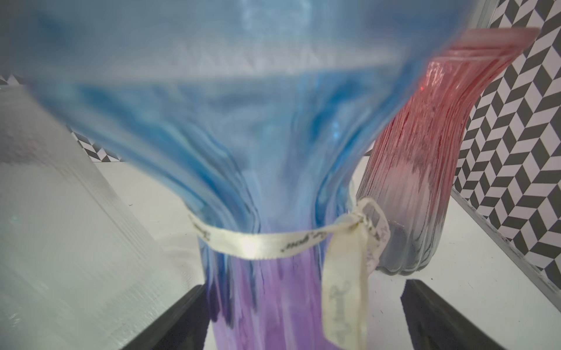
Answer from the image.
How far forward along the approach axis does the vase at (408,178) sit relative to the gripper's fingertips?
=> 3.8 inches
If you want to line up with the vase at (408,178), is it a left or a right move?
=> right
